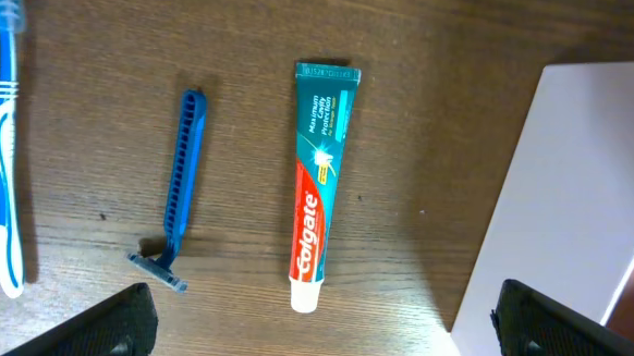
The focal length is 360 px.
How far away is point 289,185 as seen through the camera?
214 millimetres

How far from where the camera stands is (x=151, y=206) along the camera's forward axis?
21.5cm

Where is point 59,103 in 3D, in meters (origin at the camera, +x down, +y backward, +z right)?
(-0.041, -0.197, -0.141)

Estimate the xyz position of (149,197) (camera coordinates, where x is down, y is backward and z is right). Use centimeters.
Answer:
(1.2, -21.3, -9.9)

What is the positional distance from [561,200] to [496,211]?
0.181 feet

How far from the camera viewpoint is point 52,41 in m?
0.188

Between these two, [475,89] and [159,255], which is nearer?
[475,89]

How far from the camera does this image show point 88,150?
205 millimetres

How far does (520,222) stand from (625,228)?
63mm

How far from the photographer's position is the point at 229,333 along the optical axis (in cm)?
24.2

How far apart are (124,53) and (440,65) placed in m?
0.173

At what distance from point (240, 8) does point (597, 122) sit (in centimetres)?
18.1

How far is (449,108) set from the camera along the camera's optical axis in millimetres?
203

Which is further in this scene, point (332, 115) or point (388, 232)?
point (388, 232)

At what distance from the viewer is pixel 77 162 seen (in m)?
0.207

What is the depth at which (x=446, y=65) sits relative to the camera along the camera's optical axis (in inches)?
7.74

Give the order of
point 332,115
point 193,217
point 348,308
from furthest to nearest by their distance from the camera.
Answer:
point 348,308 > point 193,217 > point 332,115

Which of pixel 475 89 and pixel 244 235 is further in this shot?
pixel 244 235

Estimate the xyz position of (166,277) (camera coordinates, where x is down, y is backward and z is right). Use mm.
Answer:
(57, -204, -86)

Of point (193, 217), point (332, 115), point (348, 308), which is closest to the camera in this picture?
point (332, 115)

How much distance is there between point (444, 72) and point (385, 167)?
6.4 centimetres

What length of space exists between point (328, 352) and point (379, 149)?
148 millimetres

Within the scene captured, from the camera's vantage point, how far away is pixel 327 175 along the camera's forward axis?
19.4cm
